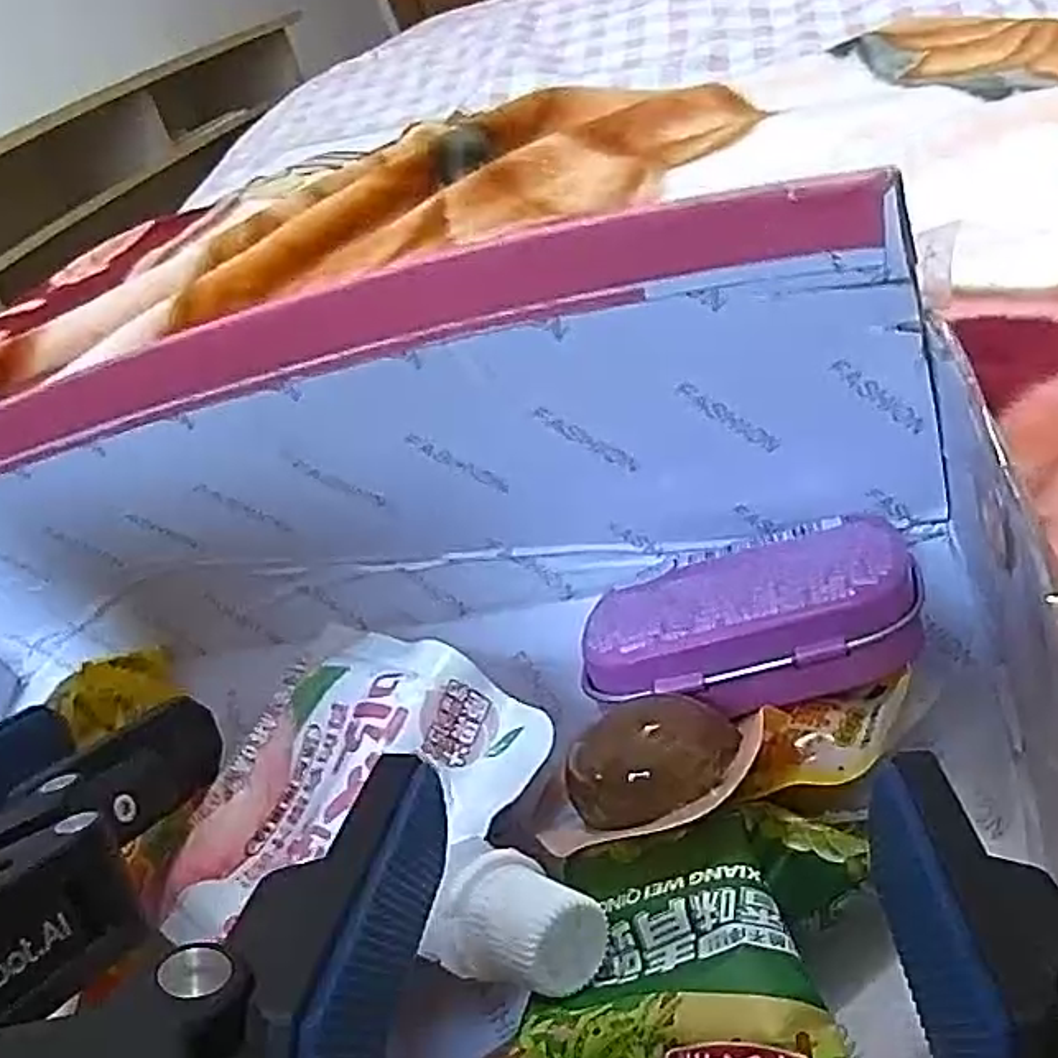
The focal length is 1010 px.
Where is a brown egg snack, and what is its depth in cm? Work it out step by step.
Pixel: (654, 752)
Endpoints: (561, 779), (759, 748)
Apparent size = √((759 - 561)² + (779 - 748)²) = 200 px
Real size ≈ 3.0 cm
Depth = focal length · real size / apparent size = 1010 · 3.0 / 200 = 15.2 cm
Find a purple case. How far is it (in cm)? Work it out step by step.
Pixel: (752, 612)
Endpoints: (583, 675), (922, 586)
Apparent size = √((922 - 583)² + (675 - 586)²) = 350 px
Real size ≈ 5.6 cm
Depth = focal length · real size / apparent size = 1010 · 5.6 / 350 = 16.2 cm
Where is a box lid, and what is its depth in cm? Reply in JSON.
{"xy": [399, 431], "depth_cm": 18.9}
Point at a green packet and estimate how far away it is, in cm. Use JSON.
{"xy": [695, 991], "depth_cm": 11.0}
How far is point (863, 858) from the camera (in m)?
0.141
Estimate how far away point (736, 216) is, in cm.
14.8
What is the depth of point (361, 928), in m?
0.086
